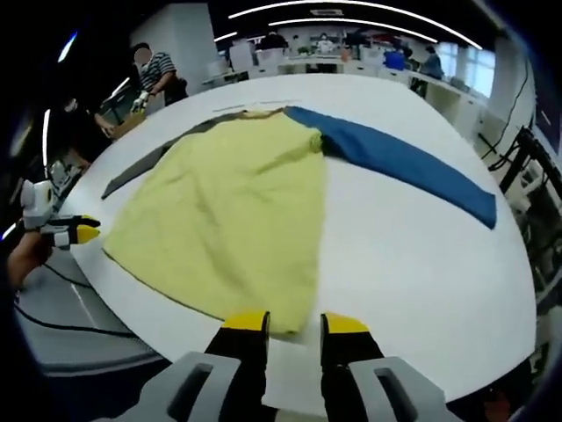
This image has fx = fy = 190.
please estimate depth for point <363, 227>
Use cm.

Approx. 16.9cm

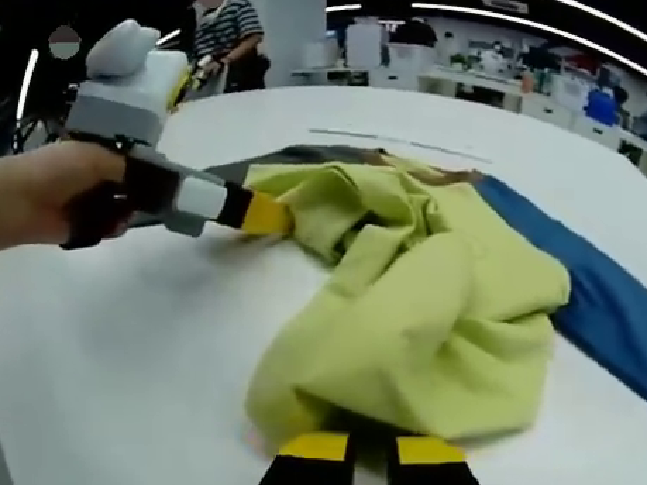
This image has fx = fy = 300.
please estimate depth for point <367, 281>
Use cm.

Approx. 16.1cm

